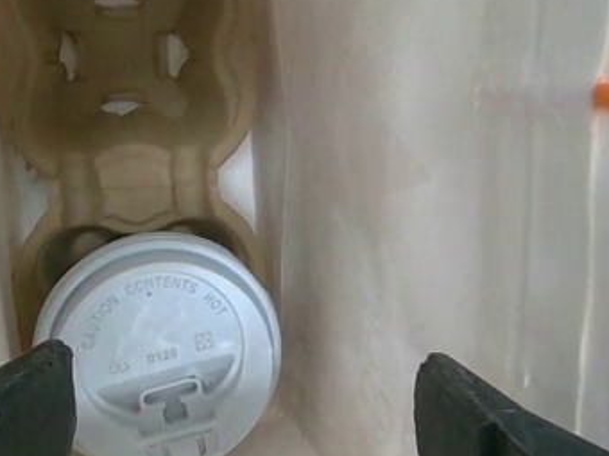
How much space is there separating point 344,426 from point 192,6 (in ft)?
0.547

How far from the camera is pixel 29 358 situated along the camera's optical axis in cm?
13.0

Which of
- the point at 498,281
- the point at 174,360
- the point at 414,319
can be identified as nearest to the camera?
the point at 498,281

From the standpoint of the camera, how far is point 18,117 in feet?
0.978

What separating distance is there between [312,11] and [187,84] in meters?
0.083

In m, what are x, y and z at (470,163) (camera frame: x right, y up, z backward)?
(0.035, 0.014, -0.168)

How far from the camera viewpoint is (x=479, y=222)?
167mm

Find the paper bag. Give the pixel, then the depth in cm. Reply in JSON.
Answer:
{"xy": [418, 113], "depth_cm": 19.0}

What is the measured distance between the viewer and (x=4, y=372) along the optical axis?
12.3cm

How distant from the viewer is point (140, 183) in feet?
1.033

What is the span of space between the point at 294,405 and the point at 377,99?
148mm

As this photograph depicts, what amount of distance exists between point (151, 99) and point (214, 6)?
4.7cm

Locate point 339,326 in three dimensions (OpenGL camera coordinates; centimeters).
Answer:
(1.2, -3.4, -26.2)

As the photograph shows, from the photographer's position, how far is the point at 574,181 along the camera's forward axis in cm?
13.7

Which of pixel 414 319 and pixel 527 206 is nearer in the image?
pixel 527 206

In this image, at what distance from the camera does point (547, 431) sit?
0.324ft

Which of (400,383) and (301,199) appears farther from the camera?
(301,199)

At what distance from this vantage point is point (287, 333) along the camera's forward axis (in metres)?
0.317
